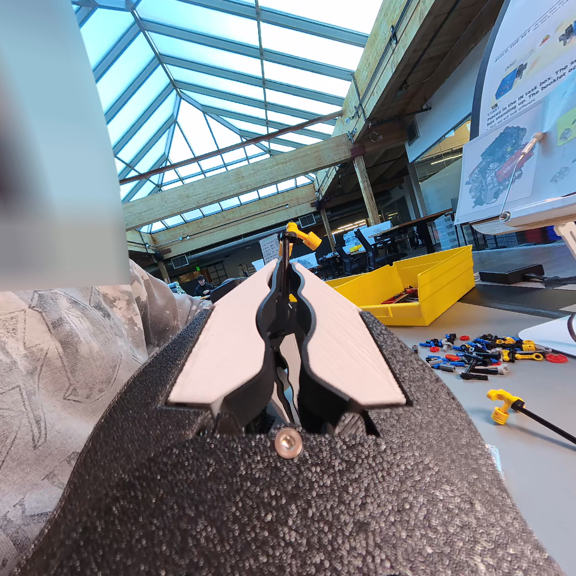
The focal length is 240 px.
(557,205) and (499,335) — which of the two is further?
(499,335)

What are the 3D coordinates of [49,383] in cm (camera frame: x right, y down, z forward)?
(-21.8, 8.7, 22.1)

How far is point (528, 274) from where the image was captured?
1.701 feet

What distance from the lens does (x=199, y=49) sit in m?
4.392

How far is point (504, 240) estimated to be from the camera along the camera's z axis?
4398 millimetres

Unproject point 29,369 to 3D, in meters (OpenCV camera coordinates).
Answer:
(-0.227, 0.071, 0.213)

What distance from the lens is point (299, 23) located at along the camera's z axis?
3.911 meters

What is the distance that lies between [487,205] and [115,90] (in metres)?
6.577

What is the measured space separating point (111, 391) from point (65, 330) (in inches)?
3.23

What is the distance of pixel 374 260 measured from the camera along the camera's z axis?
3.553 meters

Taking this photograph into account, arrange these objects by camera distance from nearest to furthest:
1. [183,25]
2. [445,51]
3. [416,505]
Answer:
[416,505] → [445,51] → [183,25]

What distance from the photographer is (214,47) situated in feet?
14.290

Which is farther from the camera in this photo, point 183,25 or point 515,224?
point 183,25

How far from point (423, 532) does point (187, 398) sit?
5.6cm

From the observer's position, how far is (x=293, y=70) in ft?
15.550

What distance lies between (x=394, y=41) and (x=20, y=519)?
521.7 cm

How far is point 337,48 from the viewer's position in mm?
4271
